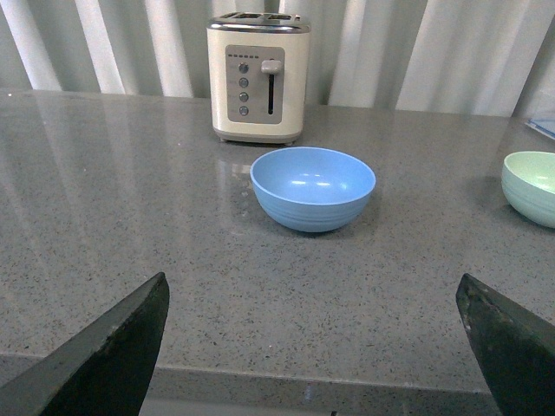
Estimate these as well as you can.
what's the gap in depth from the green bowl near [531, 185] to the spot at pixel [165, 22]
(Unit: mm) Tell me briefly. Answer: About 358 mm.
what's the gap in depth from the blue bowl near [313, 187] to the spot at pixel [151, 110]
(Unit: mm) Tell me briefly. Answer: About 298 mm.
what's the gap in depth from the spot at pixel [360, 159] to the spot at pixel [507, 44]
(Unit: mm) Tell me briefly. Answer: About 157 mm.
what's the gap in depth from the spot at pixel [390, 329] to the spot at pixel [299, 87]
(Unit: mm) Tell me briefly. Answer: About 250 mm.
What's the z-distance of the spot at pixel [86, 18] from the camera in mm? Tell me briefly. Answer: Approximately 738 mm.
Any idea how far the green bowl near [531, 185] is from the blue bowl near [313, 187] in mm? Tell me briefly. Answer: About 241 mm apart.
